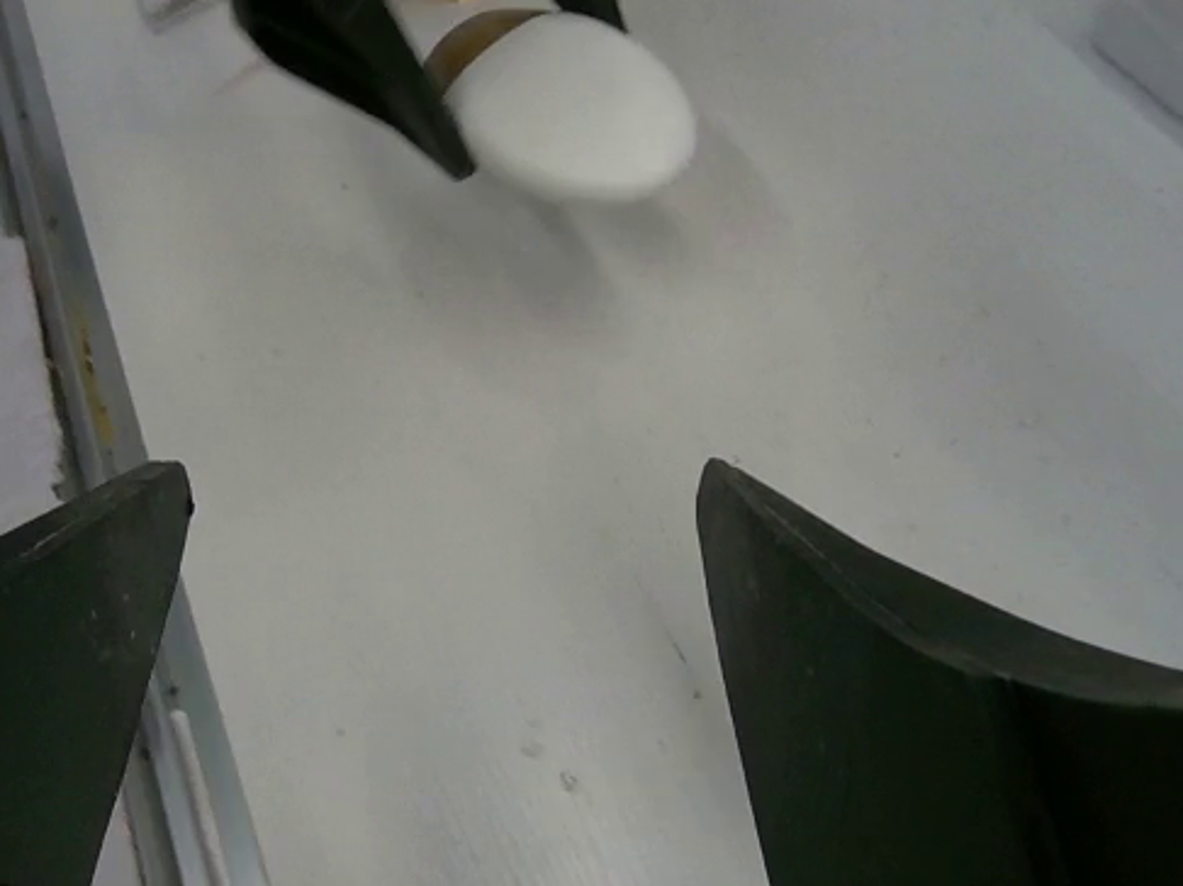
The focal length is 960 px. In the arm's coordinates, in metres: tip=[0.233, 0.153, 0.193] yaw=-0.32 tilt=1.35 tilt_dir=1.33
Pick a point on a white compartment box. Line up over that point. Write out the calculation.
White compartment box: pixel (1176, 25)
Where the gripper would land: (640, 669)
Offset right in the picture ≈ 0.184 m
Offset up in the picture ≈ 0.177 m
Picture right, in the arm's axes = (cos(yaw), sin(yaw)) = (cos(-0.32), sin(-0.32)) = (0.949, -0.315)
Picture up, in the arm's axes = (-sin(yaw), cos(yaw)) = (0.315, 0.949)
Move = offset right × picture right + offset up × picture up = 0.184 × (0.949, -0.315) + 0.177 × (0.315, 0.949) = (0.230, 0.110) m
Target = tip + move = (0.233, 0.153) + (0.230, 0.110) = (0.463, 0.263) m
Length of the move = √(0.230² + 0.110²) = 0.255 m
Already lined up (within 0.02 m)? 0.255 ≥ 0.02, so no
